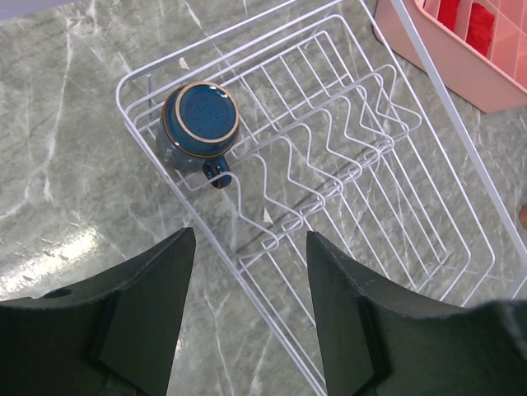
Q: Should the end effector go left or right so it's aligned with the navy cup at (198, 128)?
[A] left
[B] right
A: A
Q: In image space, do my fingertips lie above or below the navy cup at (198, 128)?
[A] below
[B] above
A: A
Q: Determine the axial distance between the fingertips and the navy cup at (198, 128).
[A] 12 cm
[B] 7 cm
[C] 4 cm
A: A
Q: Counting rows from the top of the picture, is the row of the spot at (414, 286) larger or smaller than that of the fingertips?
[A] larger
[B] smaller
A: A
